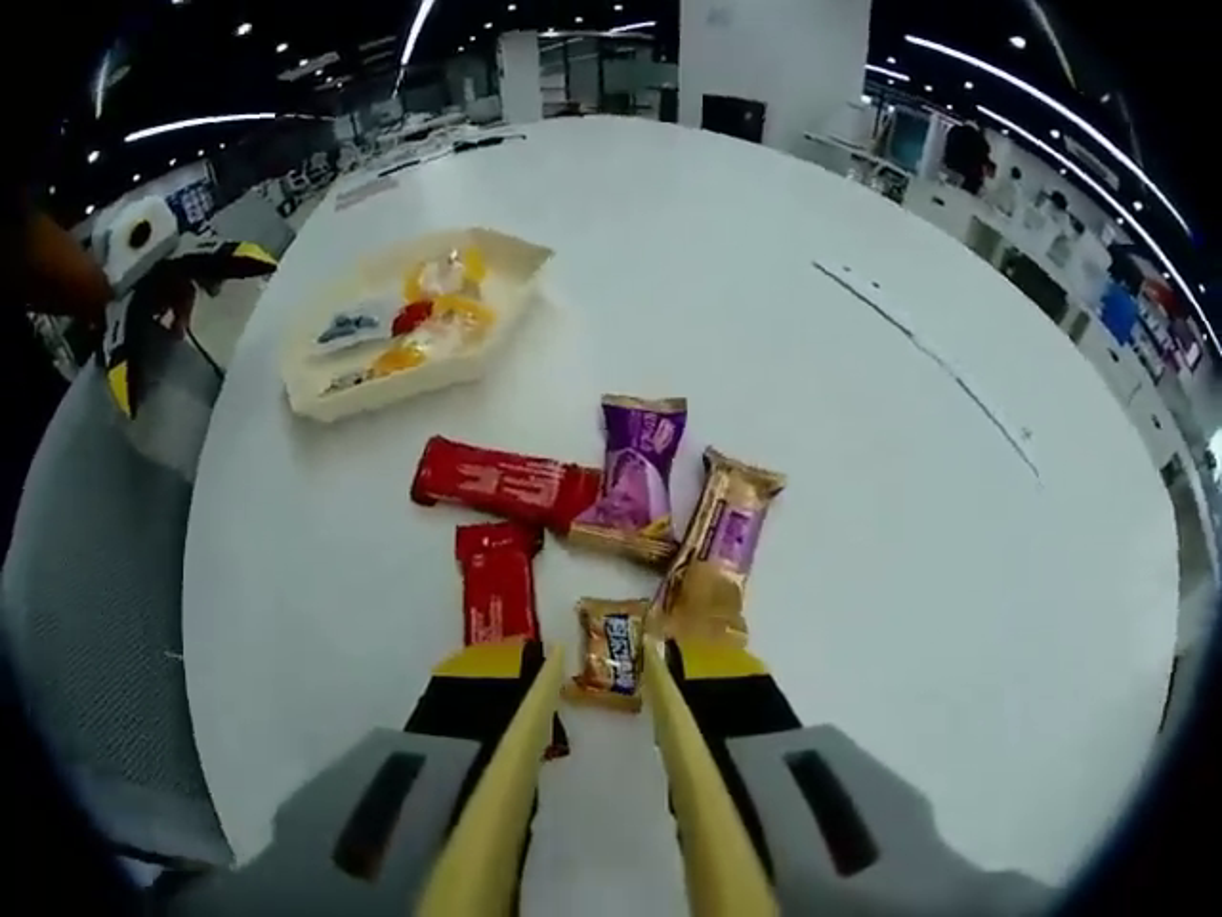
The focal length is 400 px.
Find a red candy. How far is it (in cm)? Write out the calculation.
Position in the image: (524, 488)
Edge pixels: (499, 515), (512, 453)
Size in the image = sqrt((512 - 499)**2 + (515 - 453)**2) = 63 px
Actual size ~ 2.8 cm
Distance = focal length * actual size / size in the image = 400 * 2.8 / 63 = 17.8 cm
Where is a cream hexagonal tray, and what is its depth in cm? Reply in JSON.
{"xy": [358, 371], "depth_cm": 22.3}
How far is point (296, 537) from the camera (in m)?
0.17
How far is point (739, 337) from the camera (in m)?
0.24
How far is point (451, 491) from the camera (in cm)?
16.8
